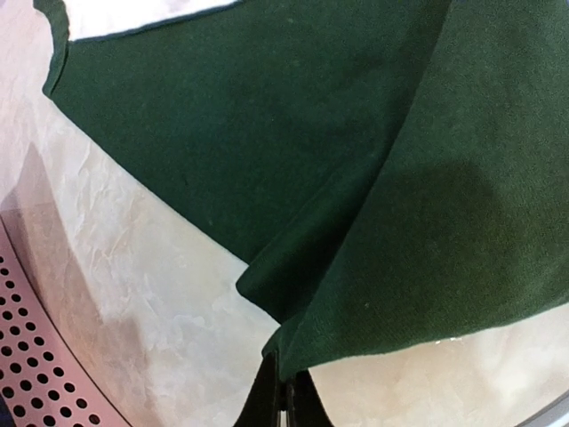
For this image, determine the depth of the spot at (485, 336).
Its depth is about 99 mm.
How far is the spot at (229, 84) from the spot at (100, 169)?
Close to 98 mm.
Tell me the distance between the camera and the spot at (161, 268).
I'd say 148 mm.
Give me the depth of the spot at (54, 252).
184 mm.
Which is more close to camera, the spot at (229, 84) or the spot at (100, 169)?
Closer: the spot at (229, 84)
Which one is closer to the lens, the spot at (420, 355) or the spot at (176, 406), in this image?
The spot at (420, 355) is closest.
